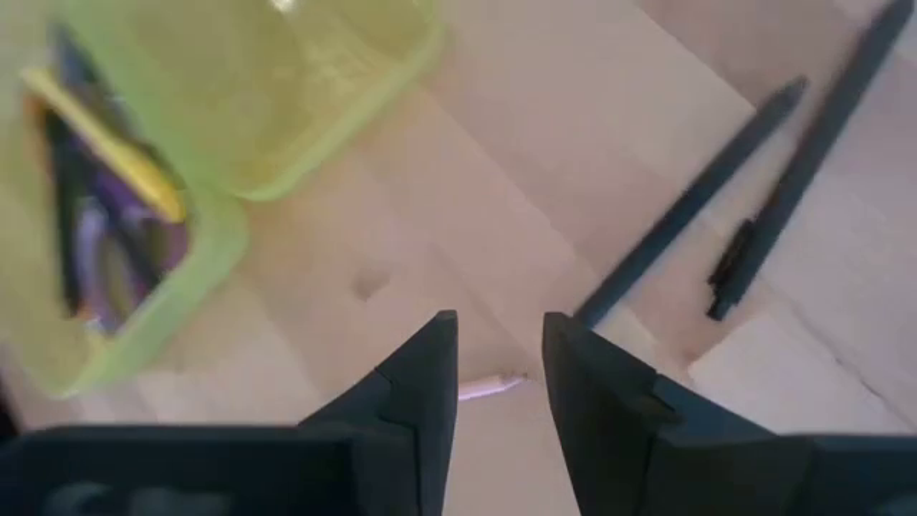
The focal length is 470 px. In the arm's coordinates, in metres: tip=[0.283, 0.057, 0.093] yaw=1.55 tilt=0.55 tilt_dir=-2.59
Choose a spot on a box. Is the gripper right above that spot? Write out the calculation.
Box: pixel (287, 99)
Where the gripper would land: (552, 320)
Gap right in the picture ≈ -0.141 m
Gap up in the picture ≈ 0.118 m
Picture right, in the arm's axes = (cos(yaw), sin(yaw)) = (cos(1.55), sin(1.55)) = (0.021, 1.000)
Picture up, in the arm's axes = (-sin(yaw), cos(yaw)) = (-1.000, 0.021)
Move = gap right × picture right + gap up × picture up = -0.141 × (0.021, 1.000) + 0.118 × (-1.000, 0.021) = (-0.121, -0.139) m
Goal = tip + move = (0.283, 0.057) + (-0.121, -0.139) = (0.162, -0.082) m
Distance to move = √((-0.121)² + (-0.139)²) = 0.184 m
Lined up (within 0.02 m)? 0.184 ≥ 0.02, so no
